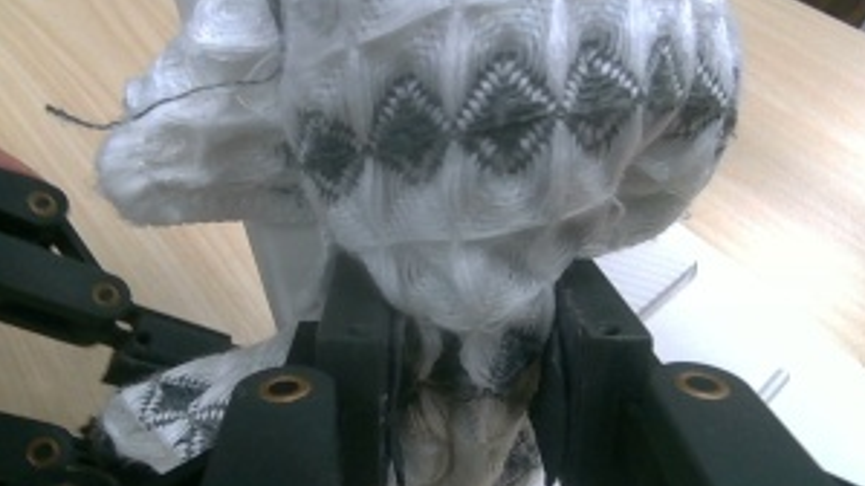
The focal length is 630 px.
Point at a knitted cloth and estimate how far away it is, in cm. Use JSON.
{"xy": [455, 56], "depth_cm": 6.3}
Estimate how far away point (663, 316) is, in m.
0.188
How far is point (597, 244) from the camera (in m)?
0.083
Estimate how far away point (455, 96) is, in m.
0.064
